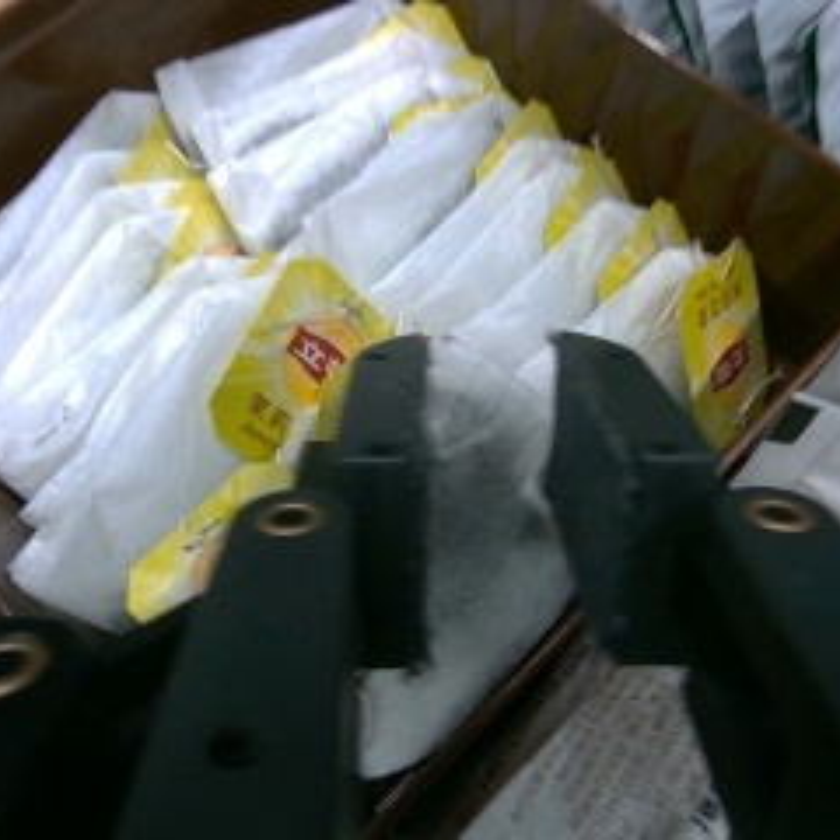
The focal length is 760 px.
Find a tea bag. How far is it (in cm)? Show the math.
Position in the image: (495, 568)
Edges: (444, 738), (518, 385)
Size in the image = √((518 - 444)² + (738 - 385)²) = 361 px
Physical size ≈ 4.7 cm
Depth = focal length · physical size / size in the image = 760 · 4.7 / 361 = 9.9 cm
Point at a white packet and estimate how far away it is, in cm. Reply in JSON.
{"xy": [113, 127], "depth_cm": 14.1}
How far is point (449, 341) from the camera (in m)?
0.118
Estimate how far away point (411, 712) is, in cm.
9.3
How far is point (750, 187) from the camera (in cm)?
12.5
